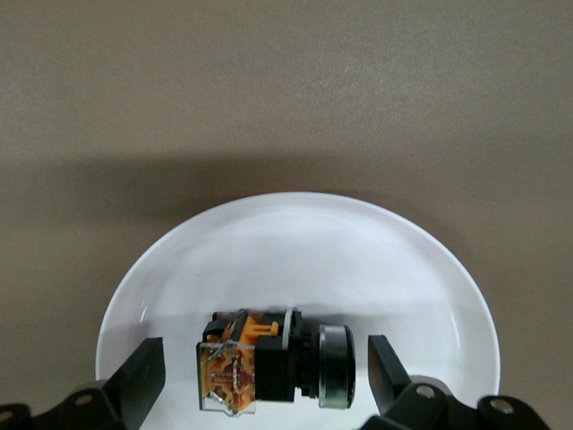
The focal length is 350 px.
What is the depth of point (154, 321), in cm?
16.6
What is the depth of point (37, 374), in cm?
18.0
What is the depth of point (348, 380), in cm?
14.1
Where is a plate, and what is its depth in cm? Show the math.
Position in the image: (341, 259)
Endpoints: (106, 311), (488, 311)
Size in pixels = 488 − 106 = 382 px
Real size ≈ 16.8 cm
Depth = focal length × real size / size in pixels = 350 × 16.8 / 382 = 15.4 cm
